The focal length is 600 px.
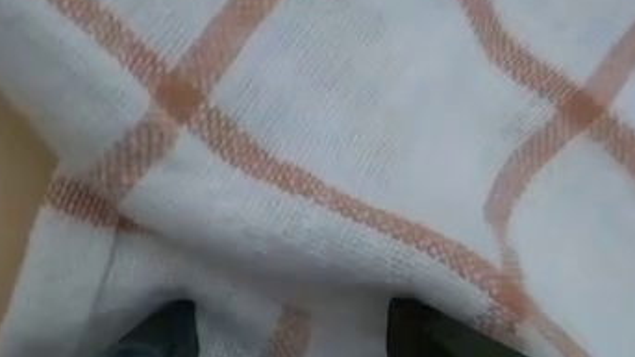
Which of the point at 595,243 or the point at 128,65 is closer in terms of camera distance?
the point at 128,65

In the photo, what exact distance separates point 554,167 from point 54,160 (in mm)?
94

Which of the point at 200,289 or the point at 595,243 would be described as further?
the point at 595,243

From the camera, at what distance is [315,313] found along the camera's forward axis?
102 millimetres

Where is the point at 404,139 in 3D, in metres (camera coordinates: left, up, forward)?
(-0.015, 0.007, 0.109)

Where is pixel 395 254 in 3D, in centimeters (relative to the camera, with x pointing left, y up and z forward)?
(-1.2, -1.2, 9.9)

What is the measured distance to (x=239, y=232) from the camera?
0.092m

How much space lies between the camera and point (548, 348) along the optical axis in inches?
4.37

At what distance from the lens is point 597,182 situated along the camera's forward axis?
128mm

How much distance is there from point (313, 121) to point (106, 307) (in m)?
0.046

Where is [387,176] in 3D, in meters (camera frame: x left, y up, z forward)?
(-0.012, 0.000, 0.105)

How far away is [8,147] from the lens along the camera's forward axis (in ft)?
0.297

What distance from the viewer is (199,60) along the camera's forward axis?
92mm

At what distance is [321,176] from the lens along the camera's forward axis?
0.099 m

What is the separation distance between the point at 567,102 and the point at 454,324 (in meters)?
0.054

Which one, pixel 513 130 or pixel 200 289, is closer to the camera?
pixel 200 289

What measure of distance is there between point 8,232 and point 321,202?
0.050 meters

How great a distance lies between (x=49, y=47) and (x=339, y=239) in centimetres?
5.2

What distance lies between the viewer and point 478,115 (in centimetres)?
11.9

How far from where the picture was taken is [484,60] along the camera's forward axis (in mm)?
120
